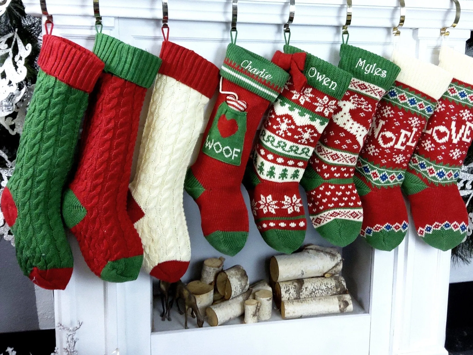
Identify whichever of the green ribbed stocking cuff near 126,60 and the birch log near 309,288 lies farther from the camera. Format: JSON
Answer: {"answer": "birch log"}
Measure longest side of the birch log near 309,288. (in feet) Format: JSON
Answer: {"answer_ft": 0.6}
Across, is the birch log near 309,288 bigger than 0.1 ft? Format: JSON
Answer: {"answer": true}
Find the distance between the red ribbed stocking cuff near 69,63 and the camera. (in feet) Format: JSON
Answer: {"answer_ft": 4.3}
